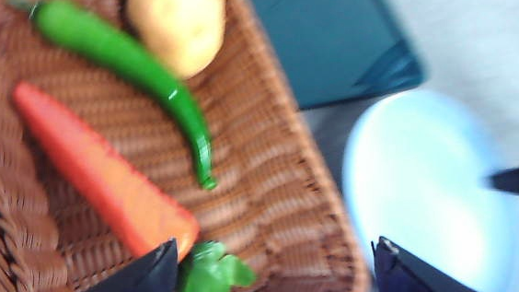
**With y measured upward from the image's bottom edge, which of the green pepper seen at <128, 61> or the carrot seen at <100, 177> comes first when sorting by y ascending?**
The carrot.

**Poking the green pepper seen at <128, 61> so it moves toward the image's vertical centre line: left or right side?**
Left.

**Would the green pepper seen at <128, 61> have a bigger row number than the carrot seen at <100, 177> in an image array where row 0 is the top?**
No.

